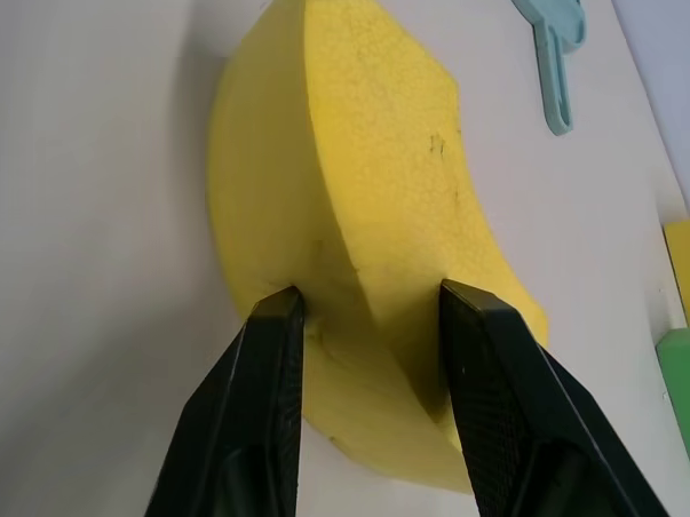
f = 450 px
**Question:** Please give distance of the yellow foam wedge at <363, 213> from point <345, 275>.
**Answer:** 0.5 in.

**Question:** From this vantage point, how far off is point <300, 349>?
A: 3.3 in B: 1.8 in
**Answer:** A

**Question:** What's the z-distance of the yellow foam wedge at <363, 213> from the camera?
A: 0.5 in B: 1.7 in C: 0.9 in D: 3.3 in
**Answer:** D

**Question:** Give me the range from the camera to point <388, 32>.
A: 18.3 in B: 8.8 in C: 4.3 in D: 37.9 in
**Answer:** C

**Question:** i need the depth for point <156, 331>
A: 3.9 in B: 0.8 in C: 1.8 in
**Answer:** A

